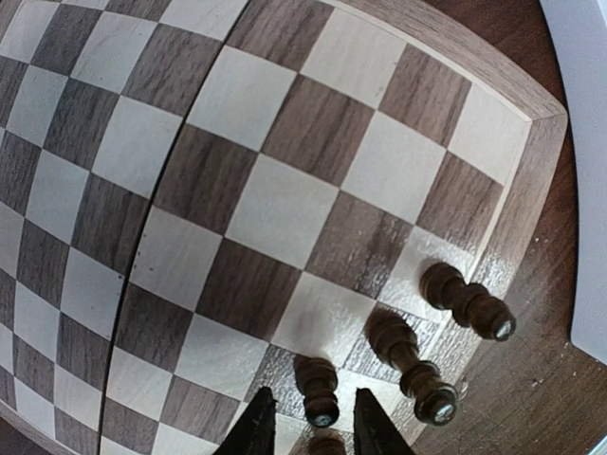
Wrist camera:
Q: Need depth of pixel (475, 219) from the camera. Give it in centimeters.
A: 11.2 cm
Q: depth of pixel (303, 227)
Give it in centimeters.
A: 10.7 cm
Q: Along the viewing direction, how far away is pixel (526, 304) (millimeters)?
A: 148 mm
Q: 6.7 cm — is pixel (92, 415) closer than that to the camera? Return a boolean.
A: False
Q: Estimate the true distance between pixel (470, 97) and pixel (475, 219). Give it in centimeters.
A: 4.7 cm
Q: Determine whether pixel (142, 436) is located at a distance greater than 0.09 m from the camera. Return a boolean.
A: True
